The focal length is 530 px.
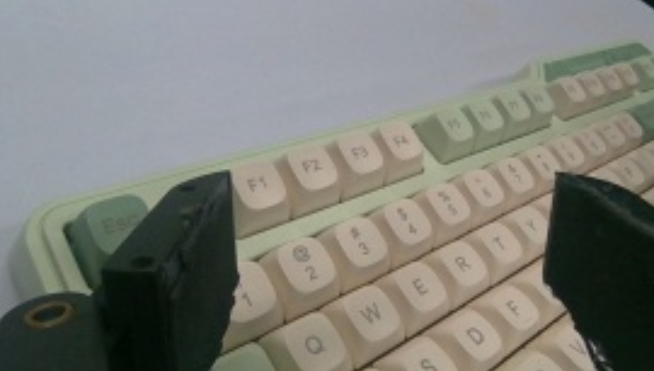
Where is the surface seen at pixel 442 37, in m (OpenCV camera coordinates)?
(0.072, -0.092, 0.328)

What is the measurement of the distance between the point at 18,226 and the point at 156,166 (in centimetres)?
4.9

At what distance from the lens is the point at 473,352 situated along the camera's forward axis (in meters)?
0.14

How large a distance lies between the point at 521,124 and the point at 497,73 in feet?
0.37

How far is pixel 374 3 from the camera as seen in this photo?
33.2cm

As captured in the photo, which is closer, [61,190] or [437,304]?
[437,304]

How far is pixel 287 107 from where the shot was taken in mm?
236

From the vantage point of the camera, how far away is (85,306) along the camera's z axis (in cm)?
6.9

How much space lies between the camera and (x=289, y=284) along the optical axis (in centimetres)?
13.1

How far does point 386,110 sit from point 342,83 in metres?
0.03

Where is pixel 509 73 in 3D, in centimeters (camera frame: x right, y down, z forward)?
(11.2, -6.8, 32.0)

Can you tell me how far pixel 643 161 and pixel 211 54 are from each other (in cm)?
20.1

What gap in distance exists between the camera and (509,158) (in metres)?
0.19

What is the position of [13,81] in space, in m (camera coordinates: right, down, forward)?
(-0.117, -0.039, 0.200)

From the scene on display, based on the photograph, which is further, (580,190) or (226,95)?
(226,95)

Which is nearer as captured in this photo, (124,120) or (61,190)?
(61,190)

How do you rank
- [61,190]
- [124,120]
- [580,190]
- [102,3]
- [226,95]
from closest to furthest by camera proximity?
[580,190], [61,190], [124,120], [226,95], [102,3]

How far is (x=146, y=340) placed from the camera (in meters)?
0.07

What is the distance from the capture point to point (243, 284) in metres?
0.13

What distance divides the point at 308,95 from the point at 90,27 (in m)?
0.10

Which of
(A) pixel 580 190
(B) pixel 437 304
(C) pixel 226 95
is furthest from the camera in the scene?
(C) pixel 226 95

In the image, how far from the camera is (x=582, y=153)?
215 mm

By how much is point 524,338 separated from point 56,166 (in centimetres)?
15.9
